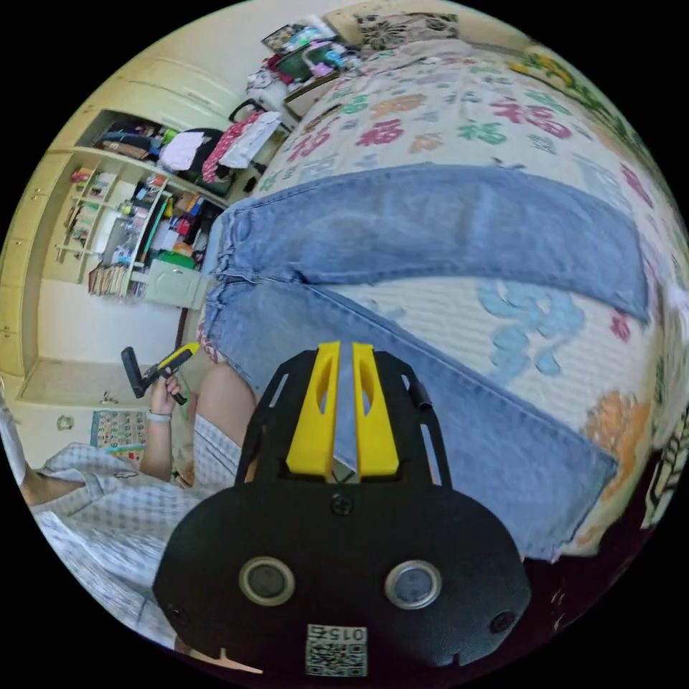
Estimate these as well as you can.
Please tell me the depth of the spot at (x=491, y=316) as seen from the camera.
Roughly 9 inches from the viewpoint.

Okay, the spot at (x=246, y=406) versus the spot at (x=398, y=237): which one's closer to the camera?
The spot at (x=398, y=237) is closest.

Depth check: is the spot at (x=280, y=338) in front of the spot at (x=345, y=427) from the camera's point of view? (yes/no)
no

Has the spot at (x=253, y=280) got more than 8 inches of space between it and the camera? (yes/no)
yes

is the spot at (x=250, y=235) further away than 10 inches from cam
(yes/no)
yes

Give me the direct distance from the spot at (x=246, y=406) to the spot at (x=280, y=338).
Best guess: 8 inches.

